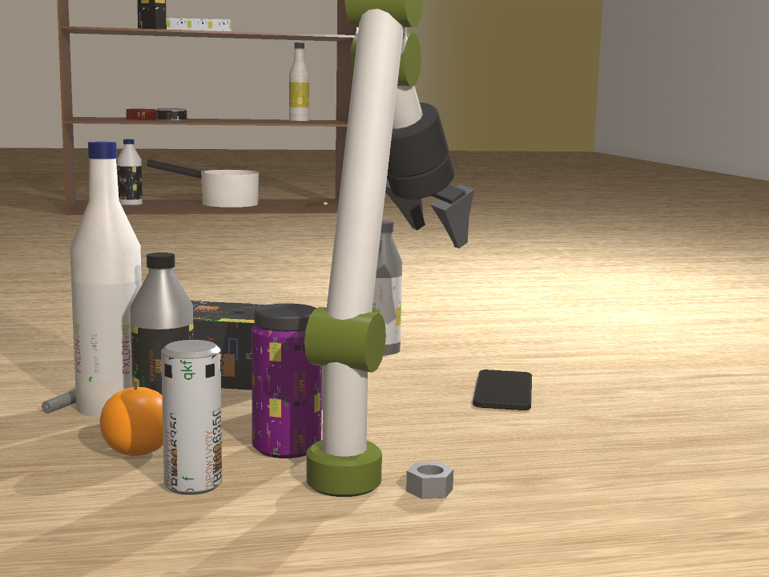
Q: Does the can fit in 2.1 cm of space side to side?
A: no
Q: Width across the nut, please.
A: 4.3 cm
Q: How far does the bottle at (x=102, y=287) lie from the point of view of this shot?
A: 111.5 cm
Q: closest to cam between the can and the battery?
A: the can
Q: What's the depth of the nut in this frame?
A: 93.3 cm
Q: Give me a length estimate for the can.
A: 13.9 cm
